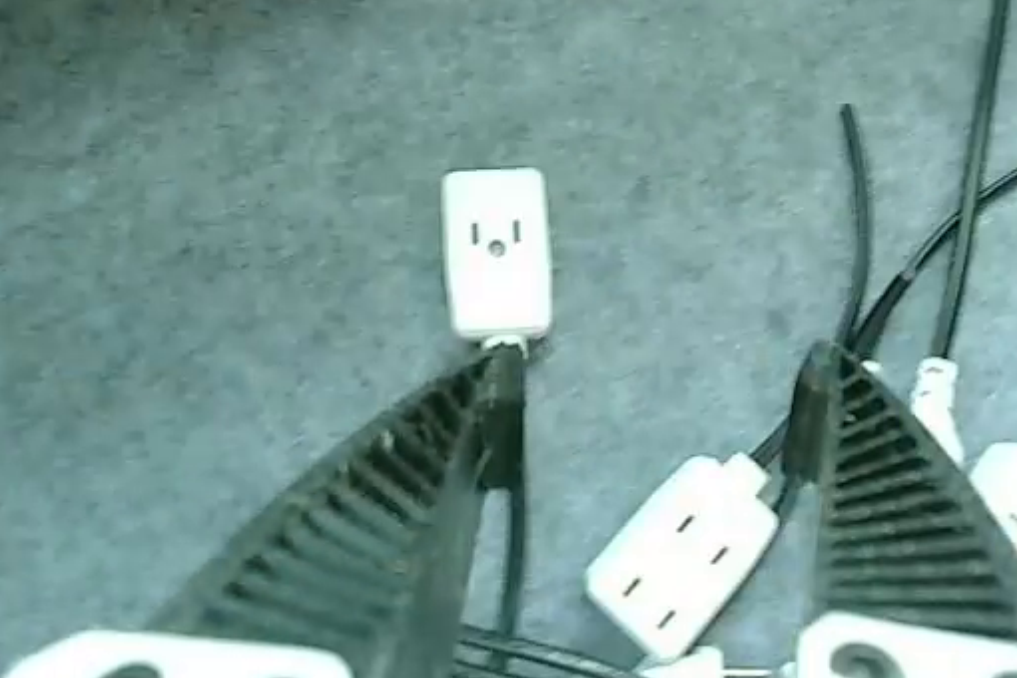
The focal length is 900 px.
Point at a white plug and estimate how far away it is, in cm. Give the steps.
Pixel: (698, 535)
Opposite edges: (622, 626), (759, 468)
Size in the image = sqrt((759 - 622)^2 + (626 - 468)^2) = 209 px
Physical size: about 6.1 cm
Depth = focal length * physical size / size in the image = 900 * 6.1 / 209 = 26.3 cm
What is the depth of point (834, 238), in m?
0.322
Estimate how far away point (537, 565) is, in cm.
28.1
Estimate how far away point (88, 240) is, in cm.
30.3
